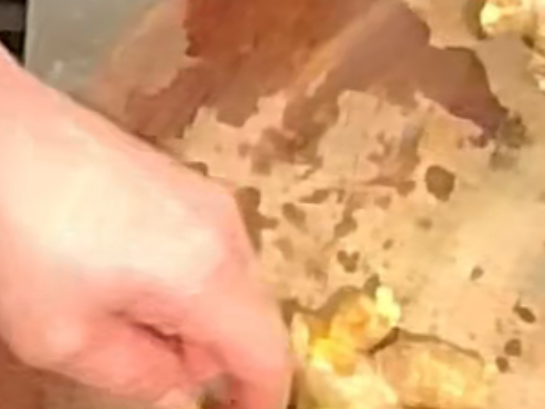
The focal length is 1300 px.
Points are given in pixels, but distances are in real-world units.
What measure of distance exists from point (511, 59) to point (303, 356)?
0.130m

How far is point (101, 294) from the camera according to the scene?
34.4 cm

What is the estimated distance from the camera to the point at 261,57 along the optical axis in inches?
18.11

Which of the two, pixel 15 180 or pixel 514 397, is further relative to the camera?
pixel 514 397

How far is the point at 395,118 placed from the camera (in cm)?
45.5

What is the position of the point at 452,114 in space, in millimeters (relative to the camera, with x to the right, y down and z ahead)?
(63, -32, 455)

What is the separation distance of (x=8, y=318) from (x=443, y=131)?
0.582 feet

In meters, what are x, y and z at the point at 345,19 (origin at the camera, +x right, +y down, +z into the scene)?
(0.026, -0.066, 0.462)

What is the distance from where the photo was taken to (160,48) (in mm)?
468

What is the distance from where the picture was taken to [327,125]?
1.496 ft

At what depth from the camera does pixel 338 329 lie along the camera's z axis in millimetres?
427

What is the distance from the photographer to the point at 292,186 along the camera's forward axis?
1.485ft

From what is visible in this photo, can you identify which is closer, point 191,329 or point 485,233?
point 191,329

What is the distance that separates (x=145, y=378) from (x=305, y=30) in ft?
0.486

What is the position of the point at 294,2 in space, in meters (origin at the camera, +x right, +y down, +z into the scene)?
(0.008, -0.072, 0.464)

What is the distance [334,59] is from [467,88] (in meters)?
0.048

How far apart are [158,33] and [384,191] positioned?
0.100m

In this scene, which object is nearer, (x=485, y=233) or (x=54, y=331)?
(x=54, y=331)

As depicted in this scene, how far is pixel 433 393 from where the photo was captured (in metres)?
0.415

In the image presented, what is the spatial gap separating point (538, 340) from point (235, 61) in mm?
143

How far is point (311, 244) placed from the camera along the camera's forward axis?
0.449m
